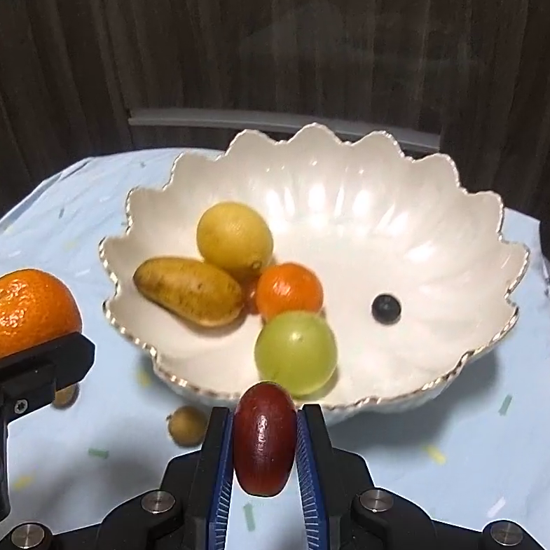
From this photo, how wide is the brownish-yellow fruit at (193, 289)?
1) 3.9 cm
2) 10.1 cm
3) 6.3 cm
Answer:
1)
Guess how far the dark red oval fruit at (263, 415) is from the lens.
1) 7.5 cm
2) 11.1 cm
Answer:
2)
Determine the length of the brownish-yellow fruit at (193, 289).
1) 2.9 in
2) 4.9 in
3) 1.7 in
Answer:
1)
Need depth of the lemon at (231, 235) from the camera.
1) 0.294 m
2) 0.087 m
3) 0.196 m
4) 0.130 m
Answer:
1)
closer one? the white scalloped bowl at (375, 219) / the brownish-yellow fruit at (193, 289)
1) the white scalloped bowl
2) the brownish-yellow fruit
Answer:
2)
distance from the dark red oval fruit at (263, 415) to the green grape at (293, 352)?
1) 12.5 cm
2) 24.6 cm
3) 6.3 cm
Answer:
1)
